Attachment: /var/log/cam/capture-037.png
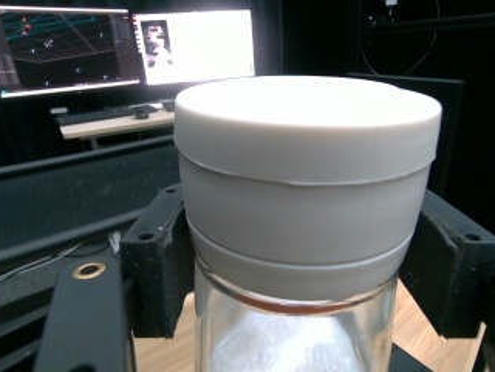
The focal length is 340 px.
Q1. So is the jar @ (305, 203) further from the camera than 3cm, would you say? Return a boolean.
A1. true

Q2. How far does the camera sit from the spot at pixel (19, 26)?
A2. 168.0cm.

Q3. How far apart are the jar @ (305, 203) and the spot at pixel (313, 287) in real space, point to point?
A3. 1.9cm

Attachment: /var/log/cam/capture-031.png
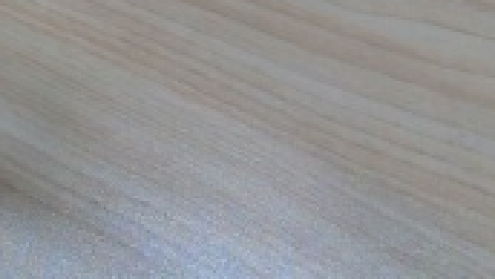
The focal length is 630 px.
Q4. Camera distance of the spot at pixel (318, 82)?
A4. It's roughly 15.1cm from the lens.

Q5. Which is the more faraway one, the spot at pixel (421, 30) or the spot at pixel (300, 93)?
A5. It would be the spot at pixel (421, 30).

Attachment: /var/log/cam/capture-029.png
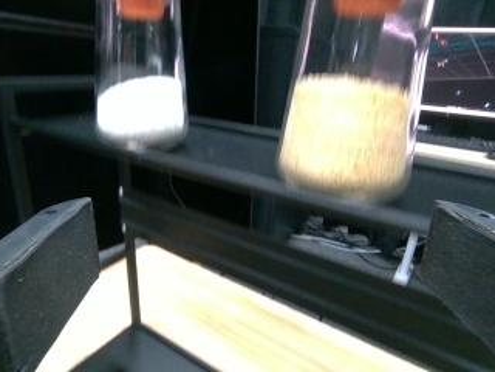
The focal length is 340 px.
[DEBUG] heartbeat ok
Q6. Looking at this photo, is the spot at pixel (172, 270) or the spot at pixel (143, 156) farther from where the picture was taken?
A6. I think the spot at pixel (172, 270).

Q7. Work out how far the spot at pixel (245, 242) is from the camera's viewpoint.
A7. That's 28.3cm.

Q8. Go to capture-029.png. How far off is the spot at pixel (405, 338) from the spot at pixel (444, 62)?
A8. Estimated: 195.2cm.

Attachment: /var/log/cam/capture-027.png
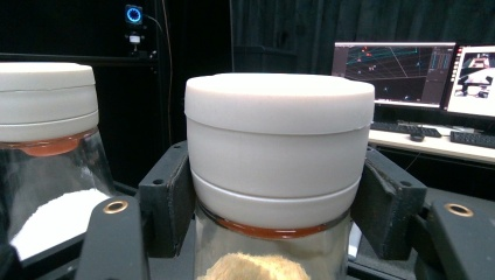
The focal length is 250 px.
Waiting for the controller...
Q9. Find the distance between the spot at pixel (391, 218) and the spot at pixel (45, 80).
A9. It comes to 14.6cm.

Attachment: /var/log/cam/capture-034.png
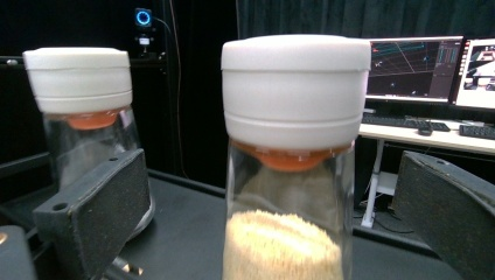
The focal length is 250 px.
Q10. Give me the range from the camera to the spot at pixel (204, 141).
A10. Roughly 148.0cm.

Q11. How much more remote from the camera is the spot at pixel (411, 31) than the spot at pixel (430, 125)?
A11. Roughly 29.6cm farther from the camera.

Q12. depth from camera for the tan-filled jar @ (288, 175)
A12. Somewhere near 8.4cm.

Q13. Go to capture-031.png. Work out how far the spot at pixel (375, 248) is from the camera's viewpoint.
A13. It's 12.8cm away.

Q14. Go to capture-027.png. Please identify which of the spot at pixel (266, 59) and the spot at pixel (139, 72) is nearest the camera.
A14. the spot at pixel (139, 72)

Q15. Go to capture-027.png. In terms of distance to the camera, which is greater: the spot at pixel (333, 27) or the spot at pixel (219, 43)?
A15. The spot at pixel (333, 27), by depth.

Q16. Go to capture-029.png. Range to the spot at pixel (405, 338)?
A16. Somewhere near 23.5cm.

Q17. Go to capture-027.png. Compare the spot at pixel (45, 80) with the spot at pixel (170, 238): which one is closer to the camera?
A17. Pretty sure it's the spot at pixel (170, 238).

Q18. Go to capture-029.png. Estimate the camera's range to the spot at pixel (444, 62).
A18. Around 179.3cm.

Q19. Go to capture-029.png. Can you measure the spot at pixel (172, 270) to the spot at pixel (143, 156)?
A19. ~36.8cm

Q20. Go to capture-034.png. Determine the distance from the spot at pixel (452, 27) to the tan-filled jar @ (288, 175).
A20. They're about 224.4cm apart.

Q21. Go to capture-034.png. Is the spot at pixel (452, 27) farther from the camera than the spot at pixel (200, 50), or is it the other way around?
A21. It's the spot at pixel (452, 27).

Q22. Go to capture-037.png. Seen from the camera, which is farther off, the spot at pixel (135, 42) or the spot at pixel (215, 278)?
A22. The farther one is the spot at pixel (135, 42).

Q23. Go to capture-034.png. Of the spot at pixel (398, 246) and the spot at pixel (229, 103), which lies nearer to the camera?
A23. The spot at pixel (229, 103) is nearer the lens.

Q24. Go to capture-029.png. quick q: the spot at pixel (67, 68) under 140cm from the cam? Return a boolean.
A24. true

